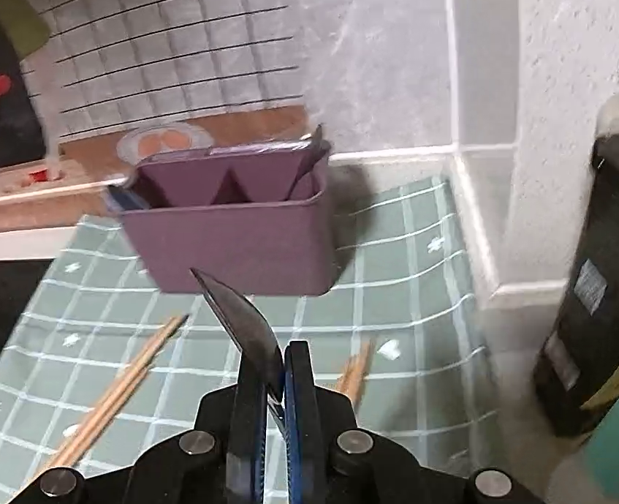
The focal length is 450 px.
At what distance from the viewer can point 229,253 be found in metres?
0.375

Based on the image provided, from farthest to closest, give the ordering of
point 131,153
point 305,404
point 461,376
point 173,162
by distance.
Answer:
1. point 131,153
2. point 173,162
3. point 461,376
4. point 305,404

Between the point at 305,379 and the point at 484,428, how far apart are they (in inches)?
8.34

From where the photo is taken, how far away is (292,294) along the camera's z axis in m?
0.398

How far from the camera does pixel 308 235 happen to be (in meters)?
0.346

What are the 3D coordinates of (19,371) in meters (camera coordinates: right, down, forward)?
(-0.280, 0.120, 0.362)

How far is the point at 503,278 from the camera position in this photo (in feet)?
0.957

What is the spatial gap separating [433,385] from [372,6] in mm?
319

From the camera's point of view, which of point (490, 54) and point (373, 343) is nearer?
point (490, 54)

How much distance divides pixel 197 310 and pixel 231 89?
0.219 metres

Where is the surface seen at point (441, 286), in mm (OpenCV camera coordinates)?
(107, 28, 355)

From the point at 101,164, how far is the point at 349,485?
1.704 ft

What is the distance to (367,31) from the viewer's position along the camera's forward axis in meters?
0.374

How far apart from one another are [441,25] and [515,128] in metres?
0.193

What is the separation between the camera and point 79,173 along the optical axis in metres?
0.512

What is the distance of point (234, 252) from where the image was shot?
37.3 cm

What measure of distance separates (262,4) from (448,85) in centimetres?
19.0

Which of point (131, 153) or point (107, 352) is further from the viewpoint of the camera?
point (131, 153)

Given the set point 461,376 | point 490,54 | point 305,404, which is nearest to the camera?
point 305,404

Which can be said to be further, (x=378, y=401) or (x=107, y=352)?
(x=107, y=352)

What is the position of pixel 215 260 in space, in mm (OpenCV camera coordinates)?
(-81, 7, 383)

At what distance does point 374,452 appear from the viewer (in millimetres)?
78

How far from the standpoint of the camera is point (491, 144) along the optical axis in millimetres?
290
